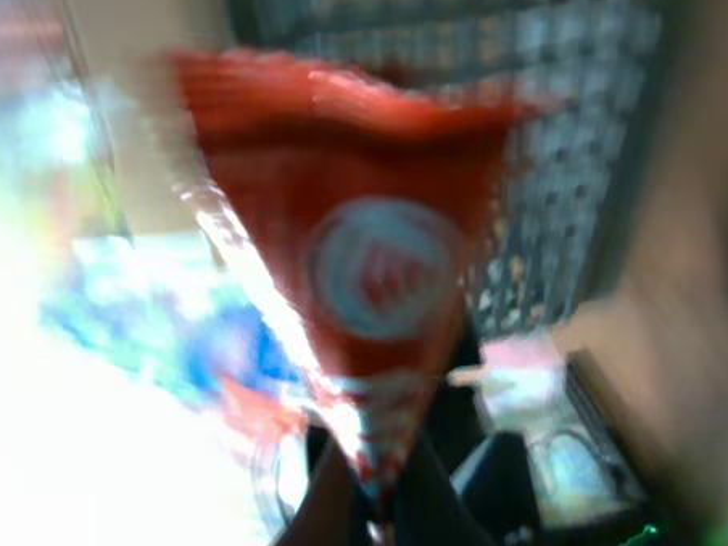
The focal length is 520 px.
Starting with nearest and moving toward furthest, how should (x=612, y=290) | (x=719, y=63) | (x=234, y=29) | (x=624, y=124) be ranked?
(x=234, y=29), (x=719, y=63), (x=624, y=124), (x=612, y=290)

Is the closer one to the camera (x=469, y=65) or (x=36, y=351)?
(x=469, y=65)

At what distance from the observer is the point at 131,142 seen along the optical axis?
29.86 inches

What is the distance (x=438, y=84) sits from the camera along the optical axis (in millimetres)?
290

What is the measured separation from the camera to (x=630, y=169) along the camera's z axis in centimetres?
37.1

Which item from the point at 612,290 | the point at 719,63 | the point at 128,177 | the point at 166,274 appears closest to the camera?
the point at 719,63

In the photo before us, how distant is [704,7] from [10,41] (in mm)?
789

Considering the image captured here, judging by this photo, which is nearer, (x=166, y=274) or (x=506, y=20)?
(x=506, y=20)

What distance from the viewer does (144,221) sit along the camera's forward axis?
0.828 meters

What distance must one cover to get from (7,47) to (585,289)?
776 mm

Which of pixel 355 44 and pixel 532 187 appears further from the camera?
pixel 532 187

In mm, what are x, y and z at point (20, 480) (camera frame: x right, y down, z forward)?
(-715, 432, 1087)

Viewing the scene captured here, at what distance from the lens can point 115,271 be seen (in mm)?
882

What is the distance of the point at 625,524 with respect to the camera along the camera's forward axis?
0.426m

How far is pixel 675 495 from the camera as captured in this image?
0.414m

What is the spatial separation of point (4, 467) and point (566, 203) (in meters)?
1.216

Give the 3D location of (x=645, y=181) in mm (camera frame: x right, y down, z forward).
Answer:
(205, -67, 377)

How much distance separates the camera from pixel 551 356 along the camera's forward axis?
621 mm

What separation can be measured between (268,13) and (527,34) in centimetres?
13.9

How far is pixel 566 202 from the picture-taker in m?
0.368

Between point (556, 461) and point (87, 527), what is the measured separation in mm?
960

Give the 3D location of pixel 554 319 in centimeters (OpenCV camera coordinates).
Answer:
(17.0, 4.2, 46.5)

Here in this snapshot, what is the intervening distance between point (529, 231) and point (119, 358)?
0.839m
